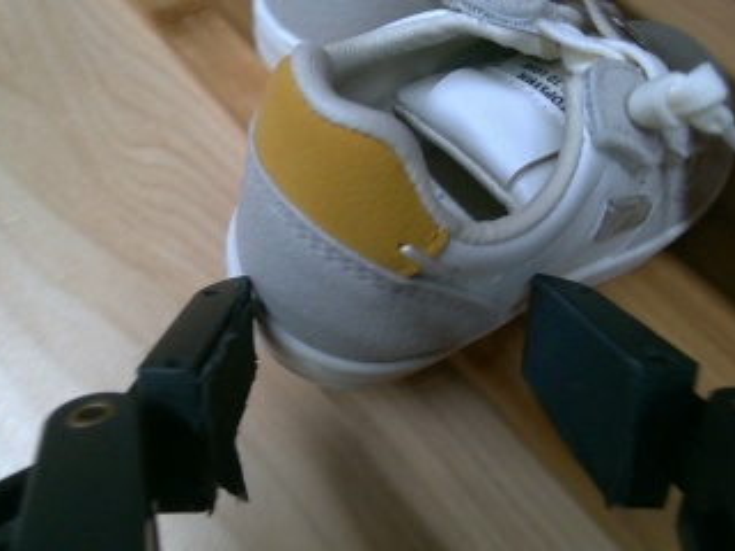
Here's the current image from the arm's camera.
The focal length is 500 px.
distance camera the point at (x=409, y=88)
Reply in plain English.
Maybe 0.117 m.
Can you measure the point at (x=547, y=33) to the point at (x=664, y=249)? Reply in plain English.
The distance is about 0.096 m.
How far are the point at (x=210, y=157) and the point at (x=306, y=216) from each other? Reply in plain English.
My estimate is 0.096 m.
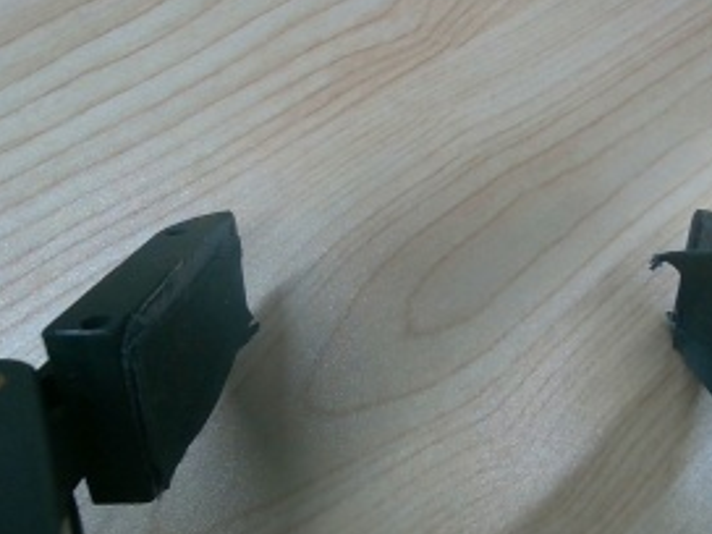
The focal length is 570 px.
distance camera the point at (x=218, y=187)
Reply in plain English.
Maybe 0.119 m.
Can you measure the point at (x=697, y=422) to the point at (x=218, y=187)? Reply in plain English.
The distance is about 0.100 m.
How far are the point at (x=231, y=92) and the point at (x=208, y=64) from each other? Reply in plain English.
My estimate is 0.010 m.
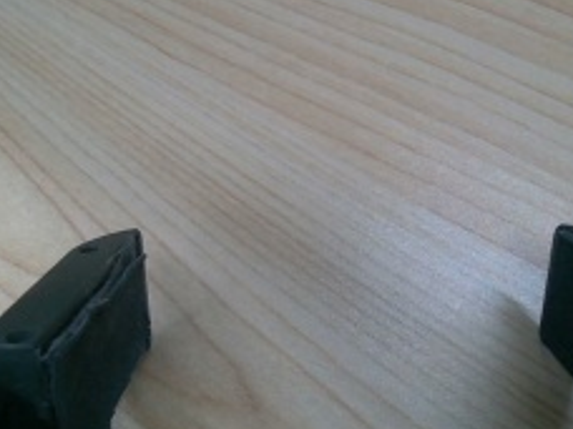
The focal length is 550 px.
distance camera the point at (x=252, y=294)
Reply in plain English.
Maybe 0.111 m.
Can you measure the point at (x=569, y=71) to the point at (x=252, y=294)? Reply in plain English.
The distance is about 0.101 m.
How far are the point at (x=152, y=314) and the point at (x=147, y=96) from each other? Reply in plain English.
My estimate is 0.057 m.
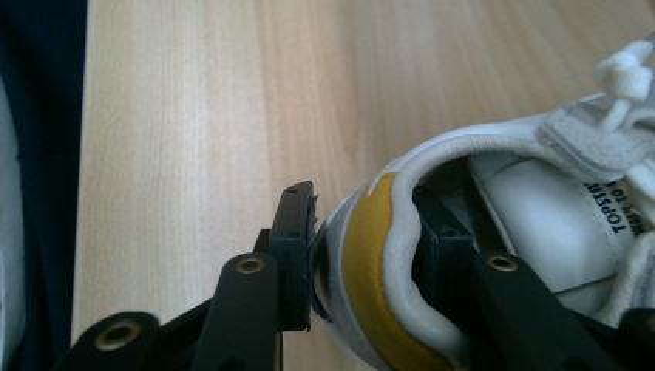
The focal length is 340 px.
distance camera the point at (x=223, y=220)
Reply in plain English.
Maybe 0.146 m.
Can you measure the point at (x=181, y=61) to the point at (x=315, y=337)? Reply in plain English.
The distance is about 0.142 m.
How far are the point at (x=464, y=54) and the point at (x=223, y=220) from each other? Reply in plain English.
My estimate is 0.147 m.
